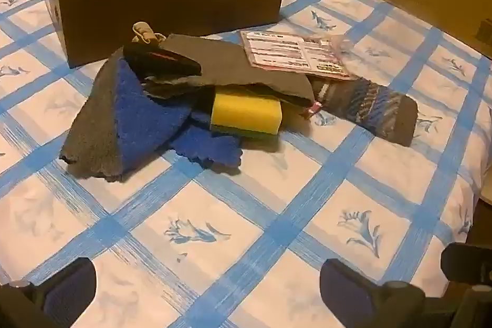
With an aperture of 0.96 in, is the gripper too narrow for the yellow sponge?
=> Yes.
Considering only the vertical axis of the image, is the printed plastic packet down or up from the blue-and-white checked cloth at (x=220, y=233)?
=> up
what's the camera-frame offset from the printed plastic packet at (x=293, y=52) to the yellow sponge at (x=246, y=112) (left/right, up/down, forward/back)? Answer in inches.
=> left 2.9; down 3.8; back 3.9
